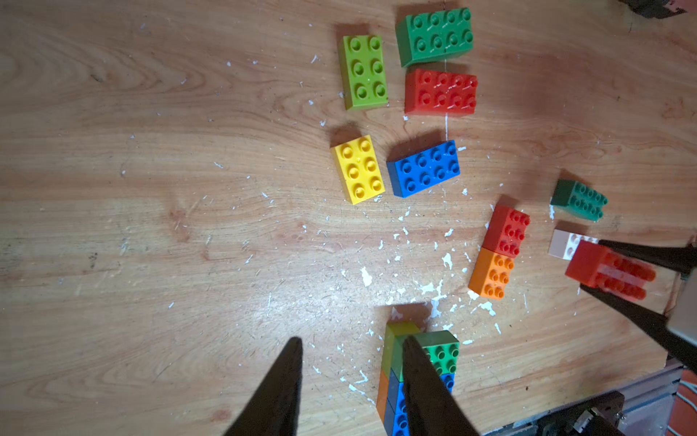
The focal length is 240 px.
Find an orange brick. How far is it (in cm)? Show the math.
Pixel: (494, 265)
Endpoints: (484, 296), (498, 254)
Apparent size = √((498 − 484)² + (296 − 254)²) = 44 px
Actual size ≈ 4.7 cm
Distance = focal length × actual size / apparent size = 240 × 4.7 / 44 = 25.6 cm
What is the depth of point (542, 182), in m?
0.296
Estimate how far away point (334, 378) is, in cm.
25.1
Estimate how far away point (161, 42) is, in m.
0.167
